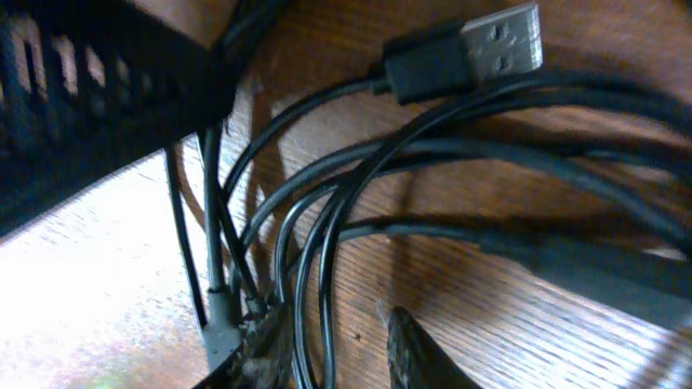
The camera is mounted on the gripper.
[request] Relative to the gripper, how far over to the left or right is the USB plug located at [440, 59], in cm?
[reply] Right 2.1 centimeters
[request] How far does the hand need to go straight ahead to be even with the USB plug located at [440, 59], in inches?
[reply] 0.3 inches
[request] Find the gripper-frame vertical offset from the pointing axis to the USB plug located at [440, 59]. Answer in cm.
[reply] Up 6.6 centimeters
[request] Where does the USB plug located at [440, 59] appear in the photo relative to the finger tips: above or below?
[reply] Above
